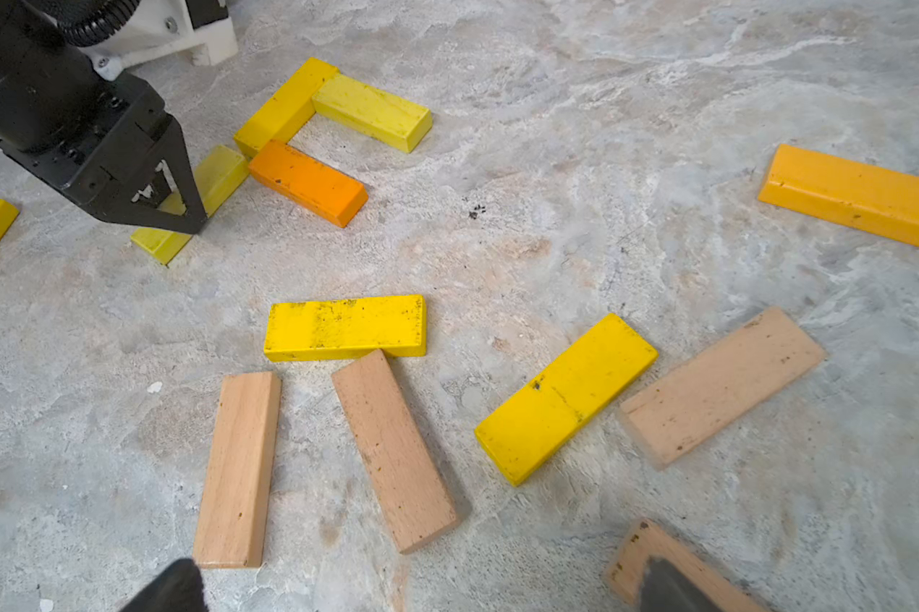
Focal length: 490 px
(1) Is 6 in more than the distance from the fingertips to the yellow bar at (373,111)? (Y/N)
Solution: N
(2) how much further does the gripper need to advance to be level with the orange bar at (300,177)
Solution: About 26.8 cm
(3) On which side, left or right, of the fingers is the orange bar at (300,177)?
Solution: Left
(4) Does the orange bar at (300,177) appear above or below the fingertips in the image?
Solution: Above
